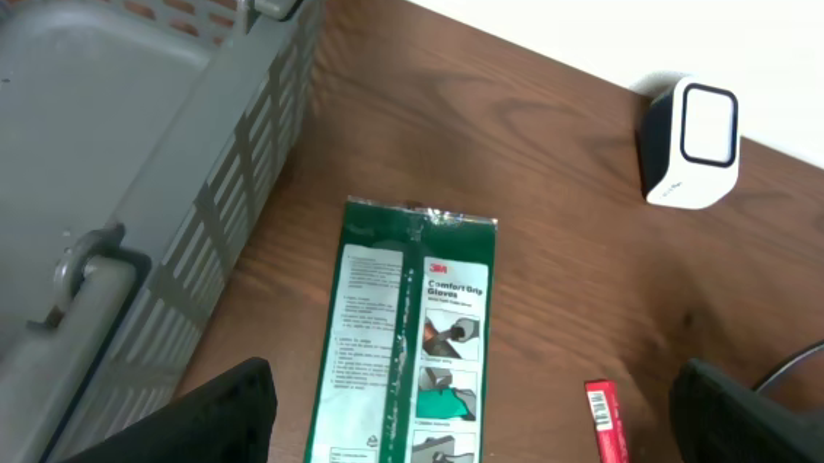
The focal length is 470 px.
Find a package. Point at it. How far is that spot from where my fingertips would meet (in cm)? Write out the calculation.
Where the fingertips would meet: pixel (465, 385), depth ≈ 9.5 cm
Package: pixel (396, 425), depth ≈ 37.7 cm
Forward = object depth - fingertip depth = 37.7 - 9.5 = 28.2 cm
Right of the fingertips ≈ -5.8 cm
Down from the fingertips ≈ 13.3 cm
Total distance = √(forward² + right² + down²) = √(28.2² + (-5.8)² + 13.3²) = 31.7 cm
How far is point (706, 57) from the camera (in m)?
0.522
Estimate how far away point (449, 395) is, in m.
0.397
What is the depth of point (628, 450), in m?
0.426
